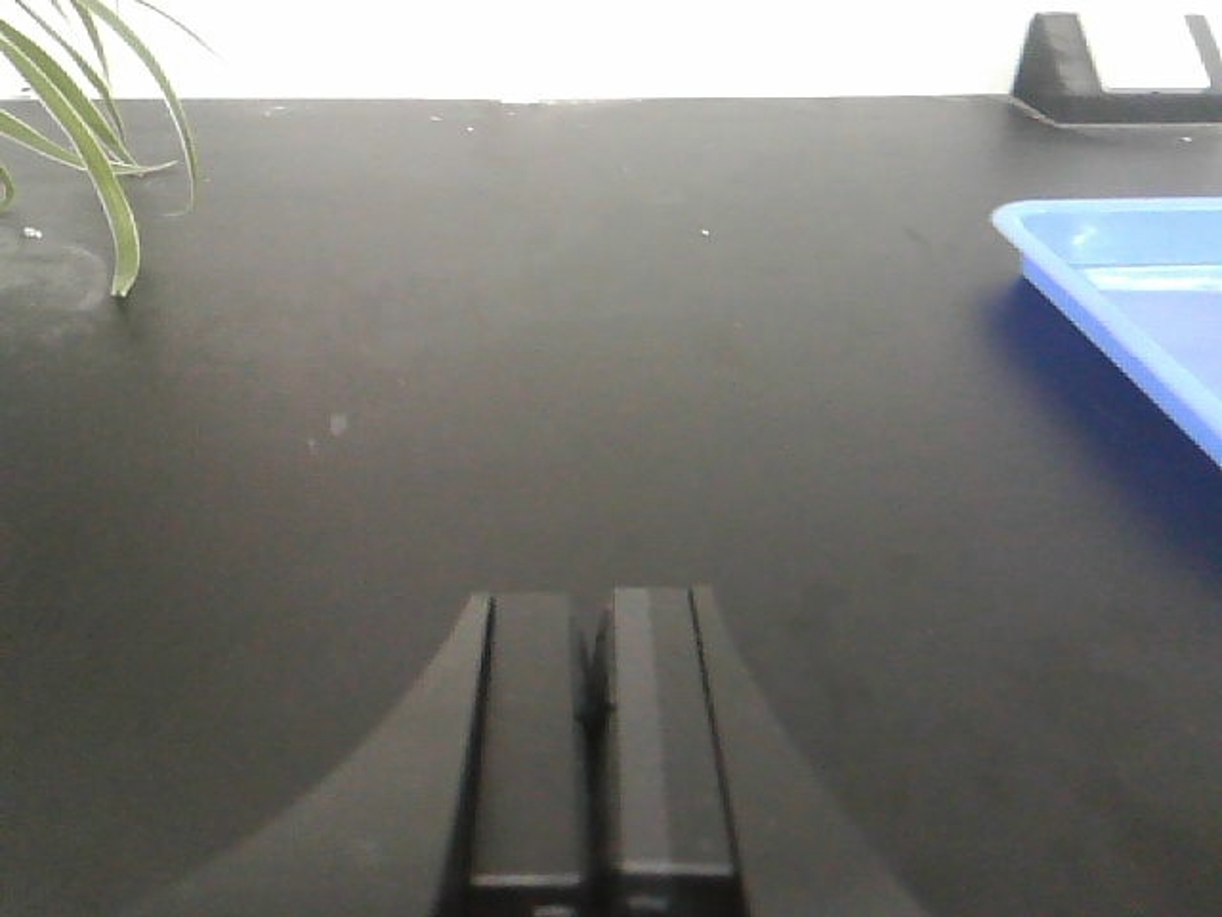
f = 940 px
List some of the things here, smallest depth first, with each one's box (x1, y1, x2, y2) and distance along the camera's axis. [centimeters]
- black plastic object: [124, 596, 491, 917]; 7.1 cm
- black plastic object: [605, 588, 741, 917]; 7.6 cm
- black plastic object: [468, 594, 590, 917]; 7.9 cm
- blue plastic tray: [993, 199, 1222, 464]; 51.9 cm
- black plastic object: [1012, 13, 1222, 124]; 76.3 cm

